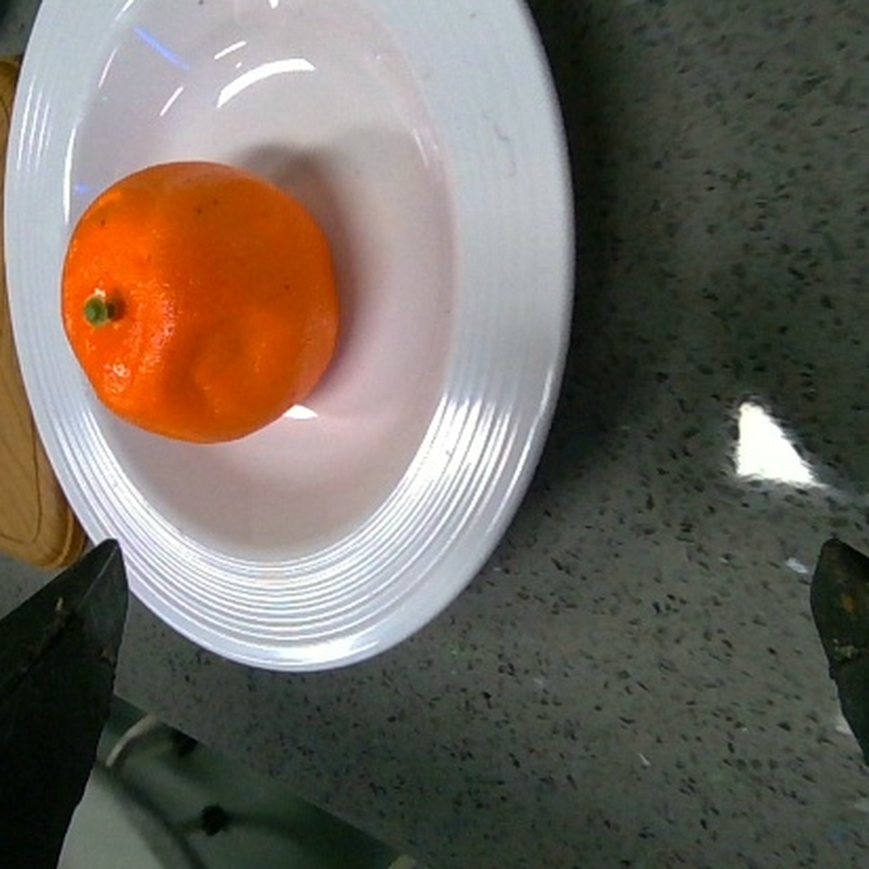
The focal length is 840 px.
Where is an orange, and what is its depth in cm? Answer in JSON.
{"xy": [198, 280], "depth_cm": 19.4}
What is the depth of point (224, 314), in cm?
19.8
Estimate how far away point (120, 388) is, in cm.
20.7
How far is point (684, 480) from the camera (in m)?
0.181
